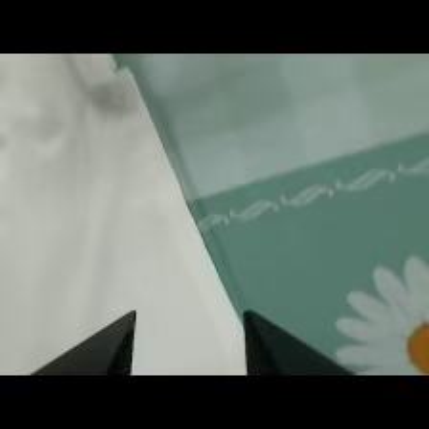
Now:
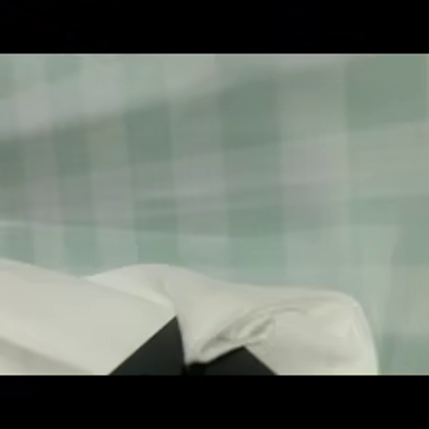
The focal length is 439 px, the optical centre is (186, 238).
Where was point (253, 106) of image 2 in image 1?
out of view
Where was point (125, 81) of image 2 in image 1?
out of view
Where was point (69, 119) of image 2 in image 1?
out of view
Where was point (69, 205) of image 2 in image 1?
out of view
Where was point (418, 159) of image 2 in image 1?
out of view
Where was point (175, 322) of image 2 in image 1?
on the gripper
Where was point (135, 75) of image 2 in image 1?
out of view
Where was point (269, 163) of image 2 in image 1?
out of view
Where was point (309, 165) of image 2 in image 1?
out of view
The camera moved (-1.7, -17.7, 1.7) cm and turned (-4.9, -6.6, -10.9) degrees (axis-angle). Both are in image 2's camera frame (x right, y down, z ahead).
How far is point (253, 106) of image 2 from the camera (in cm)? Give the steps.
Match in image 1: out of view, so can't triangulate
Depth ≈ 28.0 cm
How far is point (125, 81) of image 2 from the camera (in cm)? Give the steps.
Match in image 1: out of view, so can't triangulate
Depth ≈ 33.0 cm
